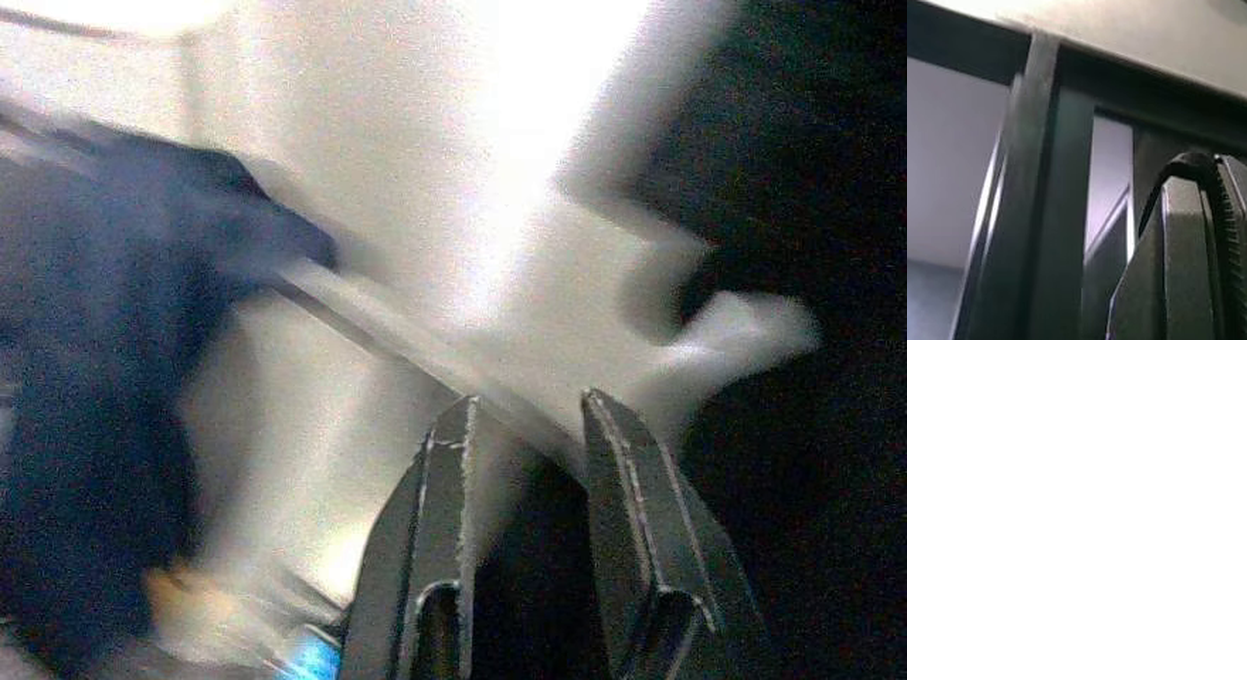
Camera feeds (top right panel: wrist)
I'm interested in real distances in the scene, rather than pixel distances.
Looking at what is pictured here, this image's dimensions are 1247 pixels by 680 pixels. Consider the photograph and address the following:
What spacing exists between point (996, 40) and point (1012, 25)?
38mm

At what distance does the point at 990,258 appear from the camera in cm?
73.2

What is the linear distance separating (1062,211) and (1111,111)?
0.740 feet

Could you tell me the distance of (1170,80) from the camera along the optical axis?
1008 mm

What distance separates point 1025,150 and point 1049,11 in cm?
32.8

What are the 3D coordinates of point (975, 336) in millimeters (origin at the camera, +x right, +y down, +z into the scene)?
(-110, 183, 673)

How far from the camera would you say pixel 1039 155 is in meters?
0.840

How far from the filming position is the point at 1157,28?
44.27 inches

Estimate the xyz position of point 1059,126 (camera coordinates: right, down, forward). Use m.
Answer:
(-0.026, -0.069, 0.905)

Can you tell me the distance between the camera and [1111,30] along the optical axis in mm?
1066

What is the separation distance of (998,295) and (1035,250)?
8.7 centimetres

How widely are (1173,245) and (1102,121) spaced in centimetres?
90.7

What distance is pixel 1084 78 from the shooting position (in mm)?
992

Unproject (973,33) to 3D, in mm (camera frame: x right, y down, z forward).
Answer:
(-171, -229, 950)

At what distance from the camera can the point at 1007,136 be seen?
84.8 centimetres

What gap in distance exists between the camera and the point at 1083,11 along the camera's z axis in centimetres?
106.7

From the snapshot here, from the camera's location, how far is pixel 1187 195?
0.295 ft

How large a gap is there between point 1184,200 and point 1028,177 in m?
0.729
